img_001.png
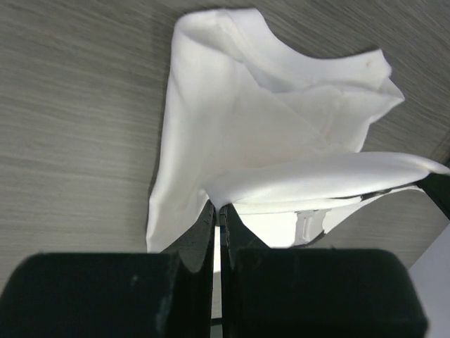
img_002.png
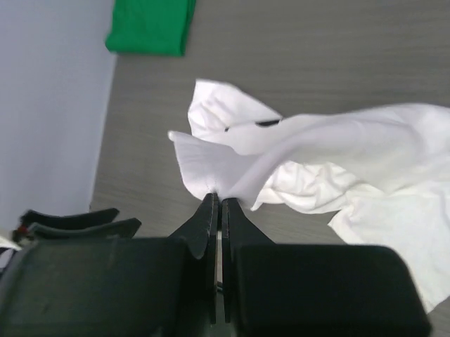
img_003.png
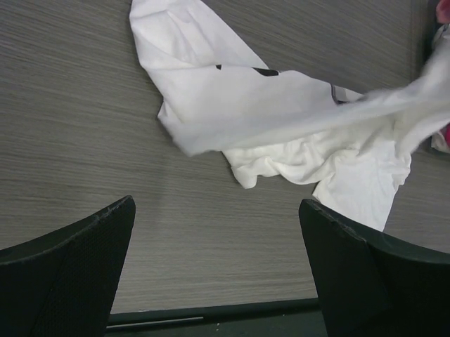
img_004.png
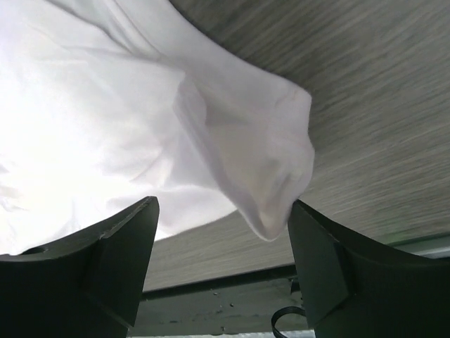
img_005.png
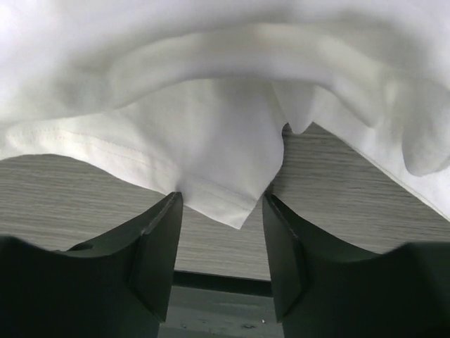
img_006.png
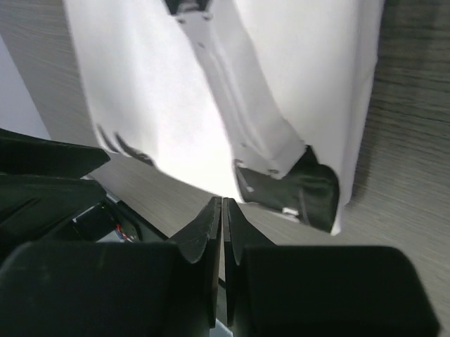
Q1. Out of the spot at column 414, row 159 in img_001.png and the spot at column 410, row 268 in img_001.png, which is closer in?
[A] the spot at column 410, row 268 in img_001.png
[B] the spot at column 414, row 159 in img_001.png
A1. [B] the spot at column 414, row 159 in img_001.png

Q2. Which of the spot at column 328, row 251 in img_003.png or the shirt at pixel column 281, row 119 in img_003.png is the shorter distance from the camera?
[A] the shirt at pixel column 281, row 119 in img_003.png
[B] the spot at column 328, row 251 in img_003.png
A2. [B] the spot at column 328, row 251 in img_003.png

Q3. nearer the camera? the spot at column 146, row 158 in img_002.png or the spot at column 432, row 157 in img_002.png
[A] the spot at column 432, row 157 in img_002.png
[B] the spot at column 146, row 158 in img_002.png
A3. [A] the spot at column 432, row 157 in img_002.png

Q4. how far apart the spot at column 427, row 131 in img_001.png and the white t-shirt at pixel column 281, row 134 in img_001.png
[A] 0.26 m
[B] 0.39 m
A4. [A] 0.26 m

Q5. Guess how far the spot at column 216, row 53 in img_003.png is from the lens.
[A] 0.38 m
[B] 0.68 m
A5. [A] 0.38 m

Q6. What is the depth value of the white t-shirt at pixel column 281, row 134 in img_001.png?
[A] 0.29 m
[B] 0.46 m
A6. [A] 0.29 m

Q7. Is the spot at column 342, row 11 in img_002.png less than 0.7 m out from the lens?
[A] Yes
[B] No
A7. [A] Yes

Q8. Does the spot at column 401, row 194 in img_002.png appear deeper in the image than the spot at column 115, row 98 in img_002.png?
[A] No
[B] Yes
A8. [A] No

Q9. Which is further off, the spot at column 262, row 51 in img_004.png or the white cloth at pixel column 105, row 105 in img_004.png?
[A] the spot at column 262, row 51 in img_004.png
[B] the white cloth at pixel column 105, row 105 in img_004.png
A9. [B] the white cloth at pixel column 105, row 105 in img_004.png

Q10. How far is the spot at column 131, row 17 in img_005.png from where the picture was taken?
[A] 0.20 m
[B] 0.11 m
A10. [B] 0.11 m

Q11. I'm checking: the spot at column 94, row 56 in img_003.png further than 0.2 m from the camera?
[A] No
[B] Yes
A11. [B] Yes

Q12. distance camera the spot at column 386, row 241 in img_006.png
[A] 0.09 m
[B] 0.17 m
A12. [B] 0.17 m

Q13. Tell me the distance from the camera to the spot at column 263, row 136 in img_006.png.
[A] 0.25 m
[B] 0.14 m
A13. [B] 0.14 m

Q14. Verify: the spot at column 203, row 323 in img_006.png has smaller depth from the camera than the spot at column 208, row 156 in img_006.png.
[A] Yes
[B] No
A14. [A] Yes

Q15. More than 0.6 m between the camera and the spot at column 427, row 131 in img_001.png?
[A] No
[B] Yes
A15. [A] No

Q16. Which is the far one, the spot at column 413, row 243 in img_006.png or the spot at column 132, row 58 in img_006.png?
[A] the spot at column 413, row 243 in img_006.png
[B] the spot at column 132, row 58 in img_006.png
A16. [B] the spot at column 132, row 58 in img_006.png

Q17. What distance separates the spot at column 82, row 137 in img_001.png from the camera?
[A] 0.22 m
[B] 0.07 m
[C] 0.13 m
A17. [A] 0.22 m

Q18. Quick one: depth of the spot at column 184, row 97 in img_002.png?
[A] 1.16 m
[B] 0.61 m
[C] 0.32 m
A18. [B] 0.61 m

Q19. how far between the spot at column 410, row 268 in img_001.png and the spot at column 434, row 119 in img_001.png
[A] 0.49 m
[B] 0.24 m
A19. [A] 0.49 m

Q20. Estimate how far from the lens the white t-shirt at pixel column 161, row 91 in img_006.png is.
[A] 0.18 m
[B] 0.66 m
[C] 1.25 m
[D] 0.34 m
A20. [A] 0.18 m

